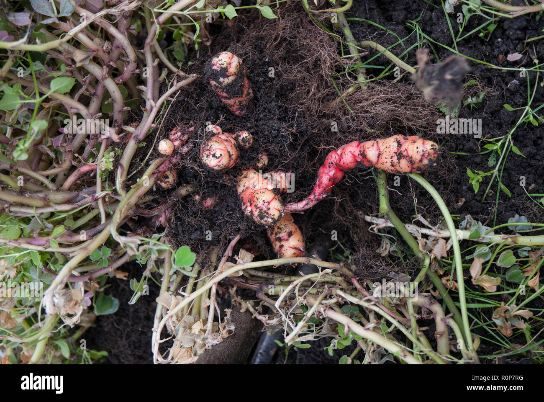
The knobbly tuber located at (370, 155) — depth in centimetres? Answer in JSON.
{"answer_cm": 34.9}
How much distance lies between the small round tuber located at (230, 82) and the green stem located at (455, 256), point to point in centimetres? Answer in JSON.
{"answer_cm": 19.1}
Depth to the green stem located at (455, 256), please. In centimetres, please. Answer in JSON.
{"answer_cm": 33.0}
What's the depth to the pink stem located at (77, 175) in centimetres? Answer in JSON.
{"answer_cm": 34.4}
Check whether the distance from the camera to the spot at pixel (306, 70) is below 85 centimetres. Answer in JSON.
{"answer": true}
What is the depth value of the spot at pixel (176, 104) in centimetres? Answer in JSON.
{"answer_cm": 36.8}
